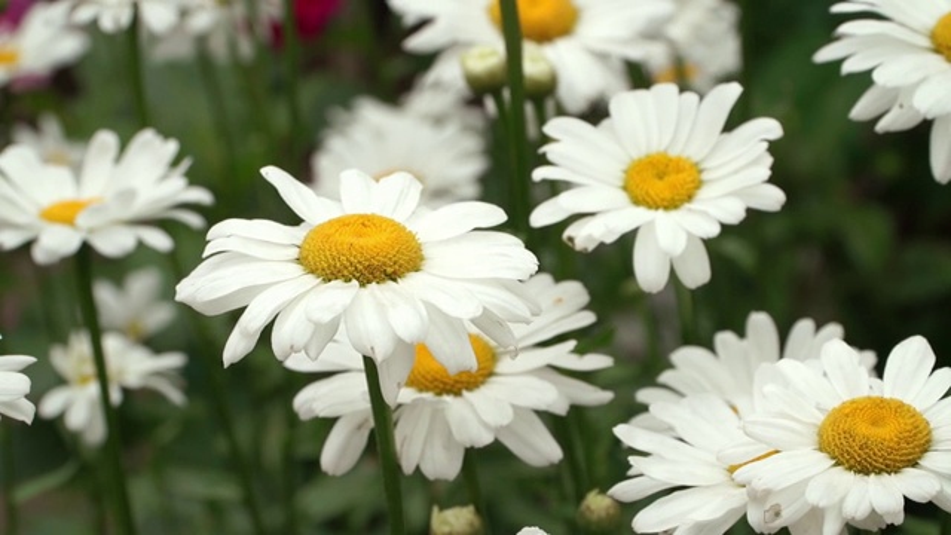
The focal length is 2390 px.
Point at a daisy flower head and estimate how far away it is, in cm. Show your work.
Location: (366, 274)
Edge pixels: (193, 271), (529, 274)
Span in the image = √((529 - 193)² + (274 - 271)²) = 336 px
Actual span ≈ 6.8 cm
Distance = focal length · actual span / span in the image = 2390 · 6.8 / 336 = 48.4 cm
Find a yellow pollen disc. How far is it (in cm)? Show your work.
Location: (360, 250)
Edge pixels: (300, 248), (421, 250)
Span in the image = √((421 - 300)² + (250 - 248)²) = 121 px
Actual span ≈ 2.5 cm
Distance = focal length · actual span / span in the image = 2390 · 2.5 / 121 = 49.4 cm
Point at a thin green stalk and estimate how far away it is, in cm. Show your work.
Location: (137, 73)
Edge pixels: (137, 9), (143, 127)
Span in the image = √((143 - 137)² + (127 - 9)²) = 118 px
Actual span ≈ 3.2 cm
Distance = focal length · actual span / span in the image = 2390 · 3.2 / 118 = 64.8 cm
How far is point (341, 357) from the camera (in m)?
0.54
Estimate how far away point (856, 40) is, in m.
0.57
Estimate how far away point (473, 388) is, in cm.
53.2
